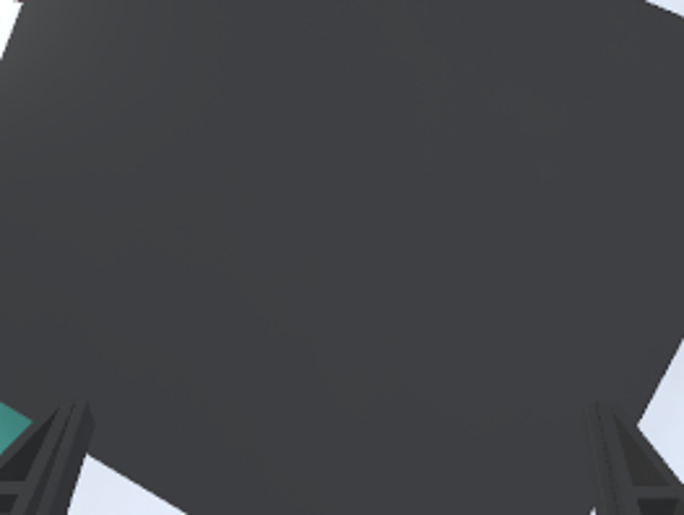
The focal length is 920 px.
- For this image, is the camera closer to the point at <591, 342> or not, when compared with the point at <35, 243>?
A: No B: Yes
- B
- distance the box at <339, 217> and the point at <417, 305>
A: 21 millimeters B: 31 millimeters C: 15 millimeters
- B
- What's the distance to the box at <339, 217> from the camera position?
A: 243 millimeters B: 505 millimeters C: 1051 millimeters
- A
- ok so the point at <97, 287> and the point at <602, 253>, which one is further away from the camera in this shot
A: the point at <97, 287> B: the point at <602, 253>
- A
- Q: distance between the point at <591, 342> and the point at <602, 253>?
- 22 millimeters
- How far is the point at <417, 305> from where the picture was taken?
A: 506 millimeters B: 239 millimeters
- B
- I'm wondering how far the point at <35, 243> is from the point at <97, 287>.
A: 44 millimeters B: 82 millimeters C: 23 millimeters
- C
